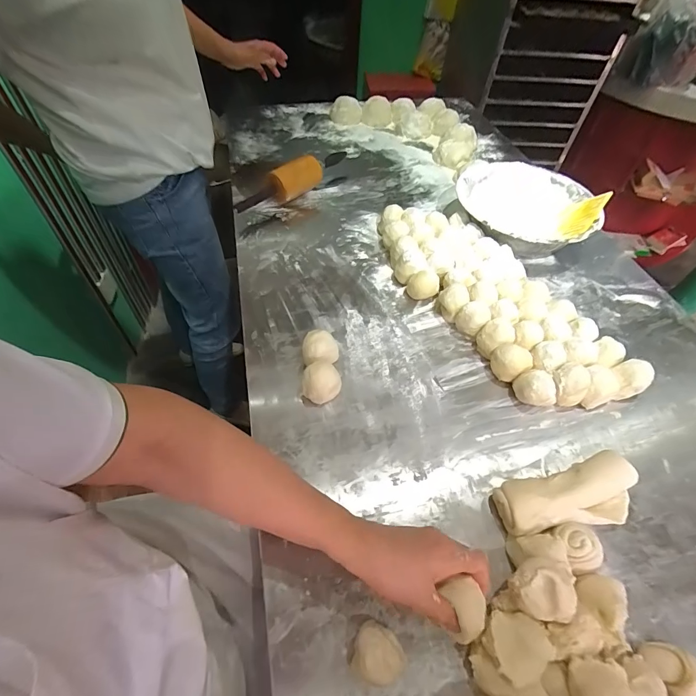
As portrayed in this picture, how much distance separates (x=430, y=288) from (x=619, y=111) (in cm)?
162.9

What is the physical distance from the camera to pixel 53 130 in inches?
24.98

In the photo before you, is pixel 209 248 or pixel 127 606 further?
pixel 209 248

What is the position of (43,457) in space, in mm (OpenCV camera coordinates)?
(-197, 71, 240)

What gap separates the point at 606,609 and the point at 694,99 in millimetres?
1984

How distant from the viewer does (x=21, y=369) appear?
0.246m

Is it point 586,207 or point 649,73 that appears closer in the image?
point 586,207

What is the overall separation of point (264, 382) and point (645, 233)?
233.1 centimetres

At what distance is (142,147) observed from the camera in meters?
0.674

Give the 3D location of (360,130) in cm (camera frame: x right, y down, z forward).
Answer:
(3.8, -63.2, 107.5)

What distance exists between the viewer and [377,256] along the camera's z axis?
2.417ft

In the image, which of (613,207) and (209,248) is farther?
(613,207)

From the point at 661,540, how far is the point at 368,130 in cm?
112.1

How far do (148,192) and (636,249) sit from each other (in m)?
2.308

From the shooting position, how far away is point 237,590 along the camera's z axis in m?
0.478

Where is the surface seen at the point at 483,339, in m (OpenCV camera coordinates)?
(0.212, -0.013, 0.580)

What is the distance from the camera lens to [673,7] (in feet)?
4.263

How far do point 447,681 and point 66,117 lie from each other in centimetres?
94.9

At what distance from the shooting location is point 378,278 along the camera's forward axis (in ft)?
2.291

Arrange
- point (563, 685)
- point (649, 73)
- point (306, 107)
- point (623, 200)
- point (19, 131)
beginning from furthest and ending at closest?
1. point (623, 200)
2. point (649, 73)
3. point (306, 107)
4. point (19, 131)
5. point (563, 685)

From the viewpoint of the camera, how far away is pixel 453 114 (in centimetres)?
108.4

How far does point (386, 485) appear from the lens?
0.466m

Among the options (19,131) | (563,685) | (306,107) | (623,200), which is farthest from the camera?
(623,200)
